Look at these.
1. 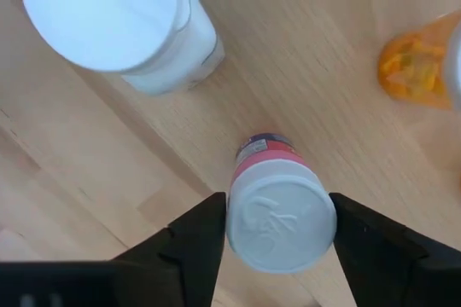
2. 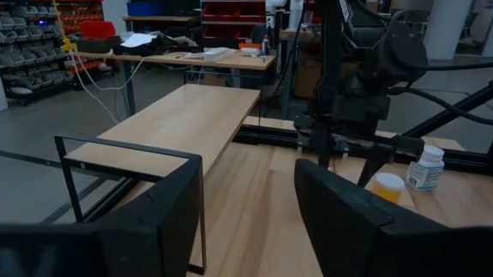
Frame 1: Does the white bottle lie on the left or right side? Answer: left
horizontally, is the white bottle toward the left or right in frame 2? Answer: right
